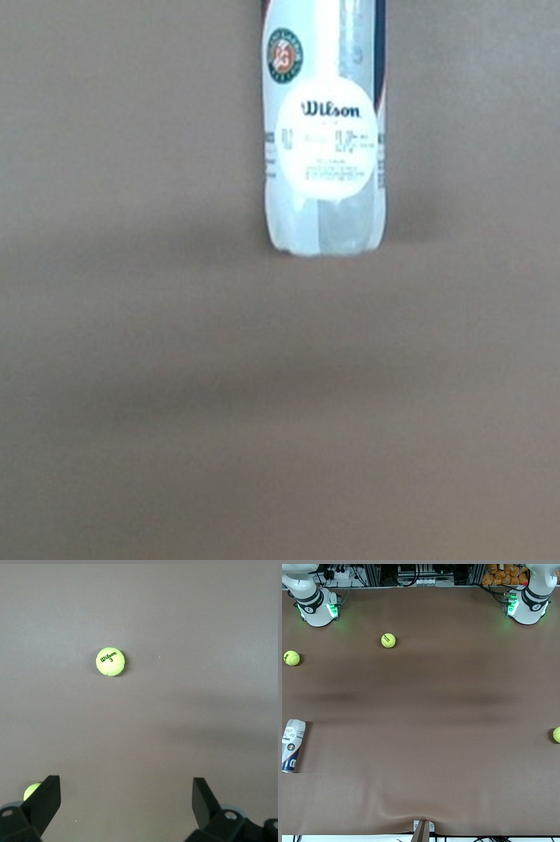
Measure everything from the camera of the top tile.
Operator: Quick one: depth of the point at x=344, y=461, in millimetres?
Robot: 555mm
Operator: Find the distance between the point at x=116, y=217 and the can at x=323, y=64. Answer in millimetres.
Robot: 191mm
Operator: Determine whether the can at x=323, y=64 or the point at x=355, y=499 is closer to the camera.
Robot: the can at x=323, y=64
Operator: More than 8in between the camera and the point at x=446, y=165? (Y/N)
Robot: Y
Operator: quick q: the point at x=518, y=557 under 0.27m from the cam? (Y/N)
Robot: N
